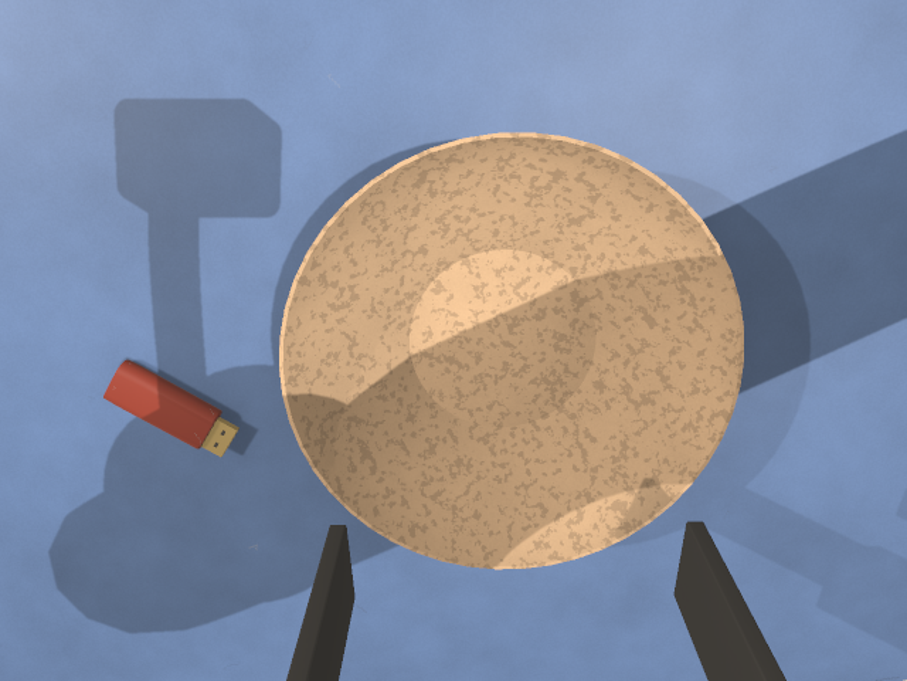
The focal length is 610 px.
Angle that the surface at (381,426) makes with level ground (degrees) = 39
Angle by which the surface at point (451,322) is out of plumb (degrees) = 90
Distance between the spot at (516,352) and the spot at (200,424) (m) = 0.125
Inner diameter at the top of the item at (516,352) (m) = 0.148
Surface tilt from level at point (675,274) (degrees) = 44
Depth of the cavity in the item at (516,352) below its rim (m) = 0.035
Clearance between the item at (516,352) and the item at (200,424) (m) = 0.046
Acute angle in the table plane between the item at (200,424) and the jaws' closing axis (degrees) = 34
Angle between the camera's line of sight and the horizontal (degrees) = 72
